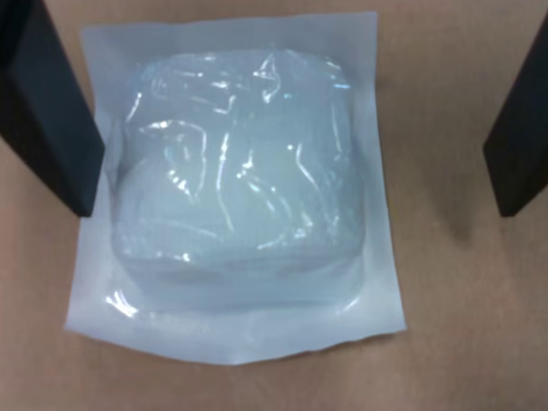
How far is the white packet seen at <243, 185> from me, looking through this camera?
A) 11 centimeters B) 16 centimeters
A)
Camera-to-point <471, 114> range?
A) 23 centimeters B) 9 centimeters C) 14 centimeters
C)
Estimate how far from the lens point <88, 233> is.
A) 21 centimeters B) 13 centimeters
B)
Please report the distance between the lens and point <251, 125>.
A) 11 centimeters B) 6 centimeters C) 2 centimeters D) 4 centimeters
A)
